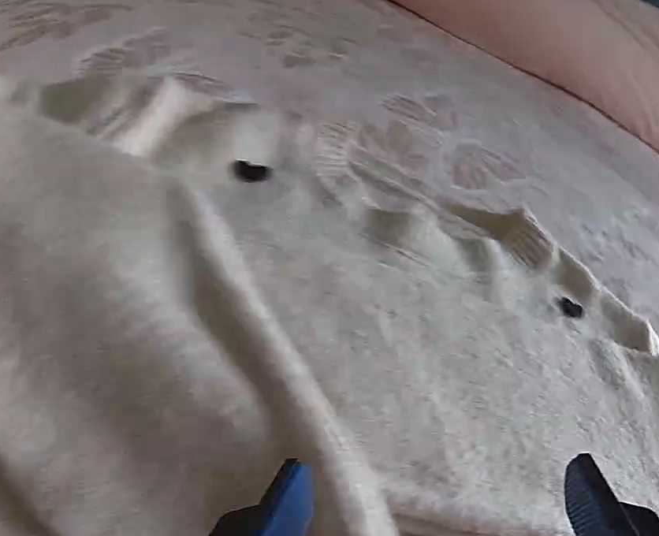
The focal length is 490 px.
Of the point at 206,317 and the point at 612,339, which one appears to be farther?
the point at 612,339

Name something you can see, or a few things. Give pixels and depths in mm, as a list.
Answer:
- sleeve [138,360]: 160 mm

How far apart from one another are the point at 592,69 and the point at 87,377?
2.702 feet

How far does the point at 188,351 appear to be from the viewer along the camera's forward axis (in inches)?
6.58

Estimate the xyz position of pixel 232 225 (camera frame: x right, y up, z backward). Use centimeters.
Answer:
(-5.0, 2.3, -24.8)

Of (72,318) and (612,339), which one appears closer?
(72,318)

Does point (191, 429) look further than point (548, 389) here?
No

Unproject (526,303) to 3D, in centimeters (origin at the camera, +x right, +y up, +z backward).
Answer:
(12.4, -2.1, -28.8)

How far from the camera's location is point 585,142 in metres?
0.599

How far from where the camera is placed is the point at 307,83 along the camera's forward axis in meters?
0.386

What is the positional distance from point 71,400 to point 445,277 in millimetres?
210

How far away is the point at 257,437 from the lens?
15.5 centimetres

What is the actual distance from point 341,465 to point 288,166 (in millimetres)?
199

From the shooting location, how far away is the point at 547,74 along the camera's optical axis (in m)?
0.697

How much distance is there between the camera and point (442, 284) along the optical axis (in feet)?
0.901

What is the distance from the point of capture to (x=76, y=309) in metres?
0.164

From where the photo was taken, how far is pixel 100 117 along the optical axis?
25.5cm

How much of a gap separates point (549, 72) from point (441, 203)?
0.525 metres
